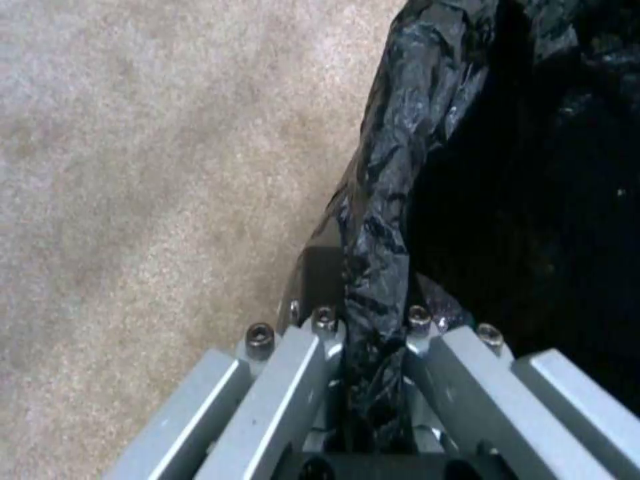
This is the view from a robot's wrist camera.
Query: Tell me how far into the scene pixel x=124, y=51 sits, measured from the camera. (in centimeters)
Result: 32.5 centimeters
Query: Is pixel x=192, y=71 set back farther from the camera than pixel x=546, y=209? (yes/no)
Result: yes
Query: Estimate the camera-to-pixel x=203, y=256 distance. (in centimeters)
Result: 32.3 centimeters
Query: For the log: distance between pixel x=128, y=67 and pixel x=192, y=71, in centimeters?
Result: 6.1 centimeters
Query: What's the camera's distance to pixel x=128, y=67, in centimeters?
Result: 32.4 centimeters
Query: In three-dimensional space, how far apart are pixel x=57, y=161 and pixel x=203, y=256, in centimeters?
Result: 14.0 centimeters
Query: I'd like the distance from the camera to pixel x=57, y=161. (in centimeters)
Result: 28.7 centimeters
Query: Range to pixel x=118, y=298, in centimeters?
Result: 28.8 centimeters
